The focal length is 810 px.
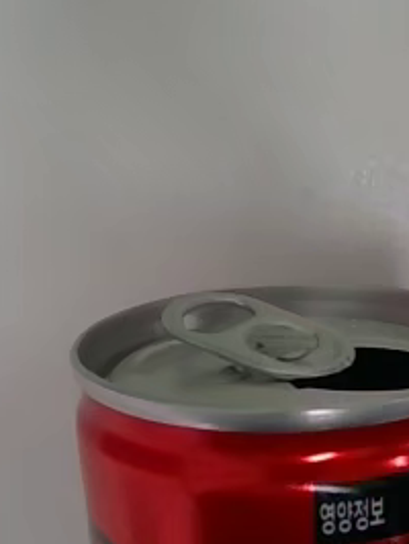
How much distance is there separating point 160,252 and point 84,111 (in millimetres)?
27

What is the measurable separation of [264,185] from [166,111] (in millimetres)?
21

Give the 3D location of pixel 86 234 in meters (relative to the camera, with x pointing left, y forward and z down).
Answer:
(0.020, 0.143, -0.006)

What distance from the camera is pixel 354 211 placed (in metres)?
0.135

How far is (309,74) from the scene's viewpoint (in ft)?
0.446

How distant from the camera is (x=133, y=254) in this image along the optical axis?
141mm

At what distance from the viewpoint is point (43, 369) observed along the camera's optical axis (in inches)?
5.65

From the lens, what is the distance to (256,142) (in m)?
0.138

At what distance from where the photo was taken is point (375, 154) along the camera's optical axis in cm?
13.4

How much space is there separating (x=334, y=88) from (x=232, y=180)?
0.076ft

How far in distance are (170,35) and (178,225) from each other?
0.104ft

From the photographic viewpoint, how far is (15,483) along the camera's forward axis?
0.474 feet

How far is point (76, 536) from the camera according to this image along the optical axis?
14.4cm

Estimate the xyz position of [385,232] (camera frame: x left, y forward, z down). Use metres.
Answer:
(-0.031, 0.134, -0.007)

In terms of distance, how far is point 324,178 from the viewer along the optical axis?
0.136 metres

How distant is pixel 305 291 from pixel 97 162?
0.042 m

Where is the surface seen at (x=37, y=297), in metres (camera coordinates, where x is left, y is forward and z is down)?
(0.028, 0.144, 0.005)
